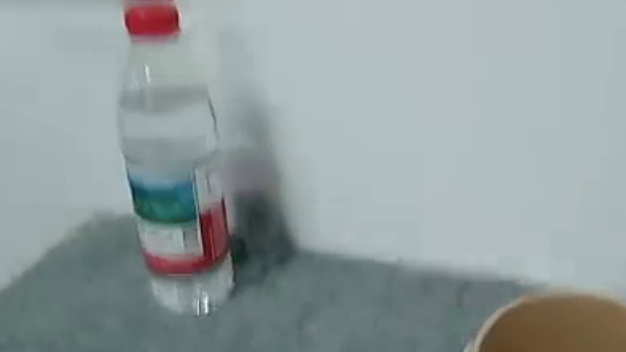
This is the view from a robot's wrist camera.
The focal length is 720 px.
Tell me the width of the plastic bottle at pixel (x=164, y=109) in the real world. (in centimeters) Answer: 5.5
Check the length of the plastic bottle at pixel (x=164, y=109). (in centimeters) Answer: 19.5
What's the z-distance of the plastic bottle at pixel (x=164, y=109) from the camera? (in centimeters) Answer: 43.8
